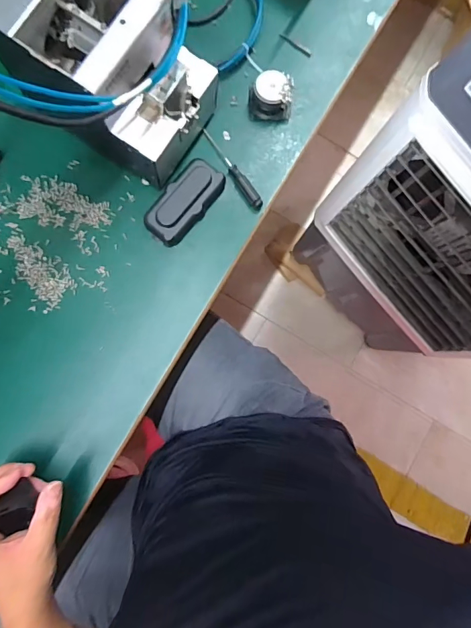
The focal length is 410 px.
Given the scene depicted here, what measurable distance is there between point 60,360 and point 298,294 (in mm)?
860

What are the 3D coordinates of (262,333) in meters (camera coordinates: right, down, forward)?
(0.079, 0.059, 1.227)

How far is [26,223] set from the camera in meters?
0.490

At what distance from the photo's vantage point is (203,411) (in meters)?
0.590

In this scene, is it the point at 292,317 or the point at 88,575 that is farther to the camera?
the point at 292,317

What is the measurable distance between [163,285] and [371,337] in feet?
2.803

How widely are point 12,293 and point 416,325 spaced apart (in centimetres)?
70.4

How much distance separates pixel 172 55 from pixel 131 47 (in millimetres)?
39

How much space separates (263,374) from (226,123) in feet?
1.095

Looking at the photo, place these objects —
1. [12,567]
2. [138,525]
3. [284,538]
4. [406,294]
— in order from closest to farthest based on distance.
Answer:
1. [284,538]
2. [12,567]
3. [138,525]
4. [406,294]

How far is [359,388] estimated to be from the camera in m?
1.253

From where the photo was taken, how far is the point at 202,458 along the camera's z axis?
54.8cm

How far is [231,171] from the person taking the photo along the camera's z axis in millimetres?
510

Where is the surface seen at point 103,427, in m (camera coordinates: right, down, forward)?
(-0.152, 0.130, 0.478)

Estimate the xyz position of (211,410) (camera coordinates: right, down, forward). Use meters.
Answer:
(-0.034, 0.137, 0.586)

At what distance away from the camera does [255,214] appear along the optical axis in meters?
0.512

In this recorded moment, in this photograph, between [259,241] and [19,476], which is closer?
[19,476]

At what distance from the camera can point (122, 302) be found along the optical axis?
1.629ft

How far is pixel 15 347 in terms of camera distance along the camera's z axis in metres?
0.476

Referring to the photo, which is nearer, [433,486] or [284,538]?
[284,538]

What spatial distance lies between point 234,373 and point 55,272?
0.864 feet

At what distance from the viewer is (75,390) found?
47.9 centimetres

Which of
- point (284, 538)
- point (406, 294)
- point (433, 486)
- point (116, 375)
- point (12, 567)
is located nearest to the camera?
point (284, 538)
